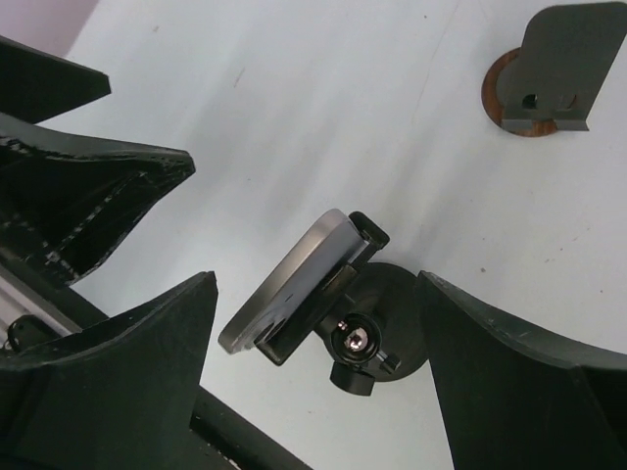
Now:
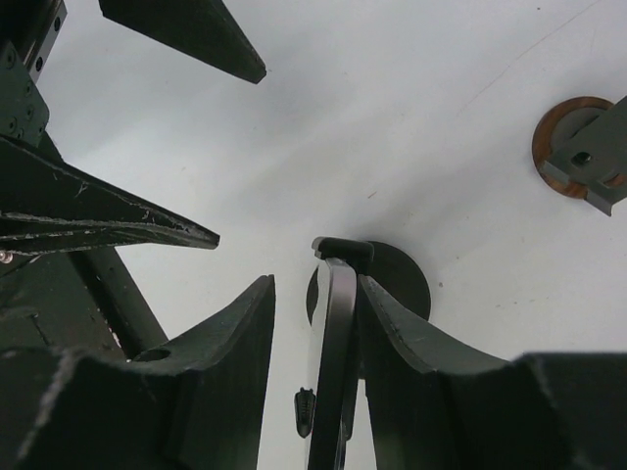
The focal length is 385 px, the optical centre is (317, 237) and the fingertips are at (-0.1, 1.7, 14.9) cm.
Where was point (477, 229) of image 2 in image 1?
[486, 205]
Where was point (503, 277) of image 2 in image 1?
[534, 233]
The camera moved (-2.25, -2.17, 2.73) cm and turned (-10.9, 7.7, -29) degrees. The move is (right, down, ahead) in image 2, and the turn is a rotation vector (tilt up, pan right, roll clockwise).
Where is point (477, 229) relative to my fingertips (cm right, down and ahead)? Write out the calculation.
Match in image 1: (486, 205)
Lens distortion: small
Without the rotation = (486, 205) rotated by (10.9, -7.7, 29) degrees = (443, 207)
Shift in x = 443 - 477 = -34 px
Pixels from centre = 443 - 317 = 126 px
Depth = (focal length · move right - pixels from centre · move ahead) / shift = (385 · (-2.25) - 126 · 2.73) / (-34) = (-866.25 - 343.98) / (-34) = -1210.23 / (-34) = 35.6 cm
Right of the camera = (x - centre x) · depth / focal length = (477 - 317) · 35.6 / 385 = 14.8 cm
Down from the camera = (y - centre y) · depth / focal length = (229 - 237) · 35.6 / 385 = -0.7 cm
Offset = (right, down, depth) - fingertips = (14.8, -0.7, 35.6) - (-0.1, 1.7, 14.9) = (14.9, -2.4, 20.7) cm
Would closing now pinch that exact spot? no
